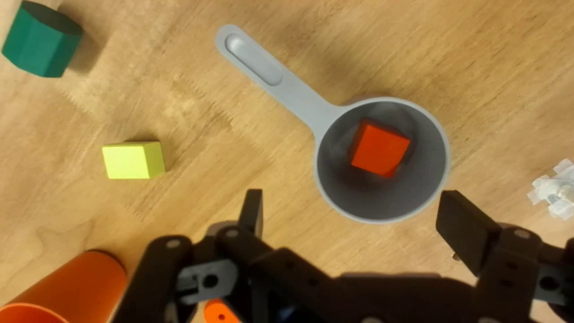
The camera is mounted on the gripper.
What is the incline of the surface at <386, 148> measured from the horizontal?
7°
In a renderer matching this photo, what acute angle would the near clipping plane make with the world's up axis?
70°
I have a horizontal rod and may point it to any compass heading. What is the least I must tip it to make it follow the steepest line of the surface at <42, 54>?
25°
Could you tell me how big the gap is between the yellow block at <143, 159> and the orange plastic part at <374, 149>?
153 millimetres
